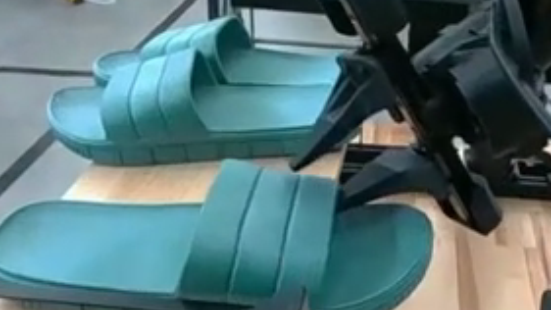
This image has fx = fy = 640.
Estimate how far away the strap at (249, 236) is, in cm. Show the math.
Actual size ≈ 6.9 cm
Edges: (197, 226), (326, 252)
Size in pixels = √((326 − 197)² + (252 − 226)²) = 132 px
Distance from the camera = focal length × actual size / size in pixels = 640 × 6.9 / 132 = 33.5 cm
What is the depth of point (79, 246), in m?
0.36
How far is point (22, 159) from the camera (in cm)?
242.2
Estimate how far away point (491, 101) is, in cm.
33.9
